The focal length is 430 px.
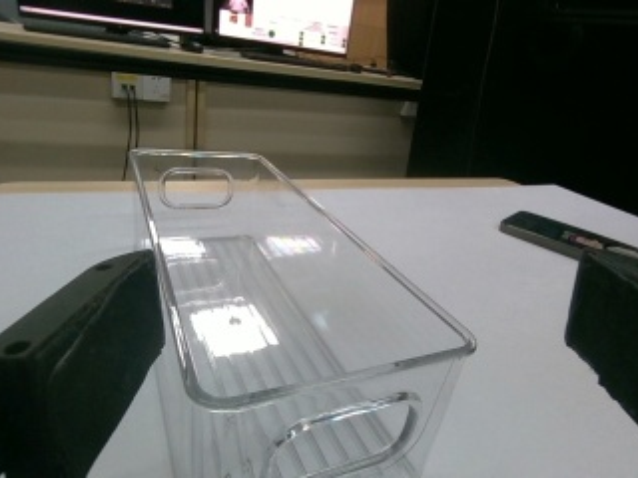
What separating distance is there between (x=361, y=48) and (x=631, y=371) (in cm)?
240.5

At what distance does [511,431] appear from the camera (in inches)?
8.61

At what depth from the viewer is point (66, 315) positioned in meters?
0.065

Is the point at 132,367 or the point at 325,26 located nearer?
the point at 132,367

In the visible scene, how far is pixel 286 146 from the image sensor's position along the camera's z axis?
1709mm

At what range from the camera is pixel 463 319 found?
310 millimetres

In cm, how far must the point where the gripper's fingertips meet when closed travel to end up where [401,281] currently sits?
7.7

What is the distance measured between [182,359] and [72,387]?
6.1cm

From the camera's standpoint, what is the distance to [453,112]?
153.5 cm

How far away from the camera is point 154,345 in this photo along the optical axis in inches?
3.46

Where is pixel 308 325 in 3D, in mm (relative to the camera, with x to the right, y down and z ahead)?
(-7, 54, 270)

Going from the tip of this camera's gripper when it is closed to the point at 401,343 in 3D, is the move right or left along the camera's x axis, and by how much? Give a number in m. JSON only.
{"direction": "right", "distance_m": 0.026}

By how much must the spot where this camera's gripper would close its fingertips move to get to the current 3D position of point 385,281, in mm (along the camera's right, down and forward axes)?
(20, 12, 82)

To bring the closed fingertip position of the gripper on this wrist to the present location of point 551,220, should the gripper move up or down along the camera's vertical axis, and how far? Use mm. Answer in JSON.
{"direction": "up", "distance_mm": 30}

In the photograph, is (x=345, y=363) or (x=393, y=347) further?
(x=345, y=363)

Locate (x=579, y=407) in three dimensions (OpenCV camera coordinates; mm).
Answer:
(147, 95, 242)

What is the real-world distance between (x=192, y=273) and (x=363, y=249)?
150mm

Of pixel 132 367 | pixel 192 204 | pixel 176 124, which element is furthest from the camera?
pixel 176 124

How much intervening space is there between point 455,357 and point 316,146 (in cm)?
168.0

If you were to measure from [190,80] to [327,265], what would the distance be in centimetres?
136.9

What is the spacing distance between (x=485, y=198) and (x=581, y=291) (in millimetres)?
541

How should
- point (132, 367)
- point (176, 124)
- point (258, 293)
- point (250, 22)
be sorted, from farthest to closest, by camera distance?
point (250, 22) > point (176, 124) > point (258, 293) > point (132, 367)

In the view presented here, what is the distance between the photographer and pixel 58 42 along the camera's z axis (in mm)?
1174

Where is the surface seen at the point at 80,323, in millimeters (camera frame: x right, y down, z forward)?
(-36, 13, 65)

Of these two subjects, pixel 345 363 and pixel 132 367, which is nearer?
pixel 132 367

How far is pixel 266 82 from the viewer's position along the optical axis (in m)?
1.505

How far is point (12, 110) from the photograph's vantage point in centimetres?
123.2
